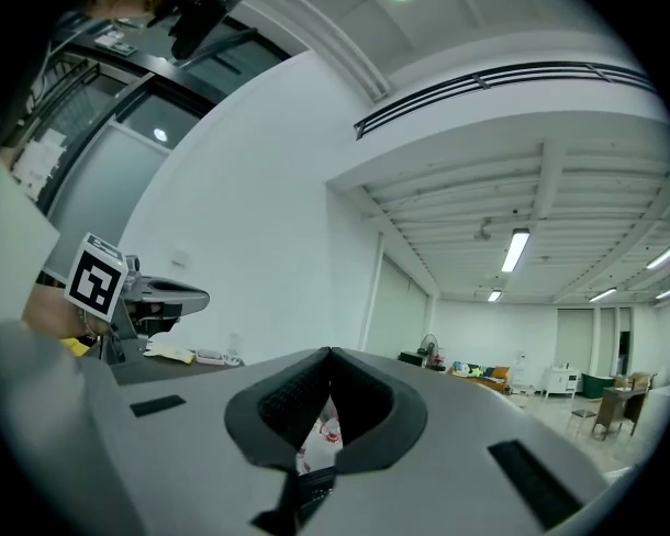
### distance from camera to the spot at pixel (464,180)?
124.4 cm

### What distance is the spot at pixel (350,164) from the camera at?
130.8 cm

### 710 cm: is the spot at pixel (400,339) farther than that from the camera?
Nope

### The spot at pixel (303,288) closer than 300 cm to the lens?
Yep

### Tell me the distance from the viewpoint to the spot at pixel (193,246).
79.9 cm

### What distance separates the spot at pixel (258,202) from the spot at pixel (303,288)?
76.7 cm

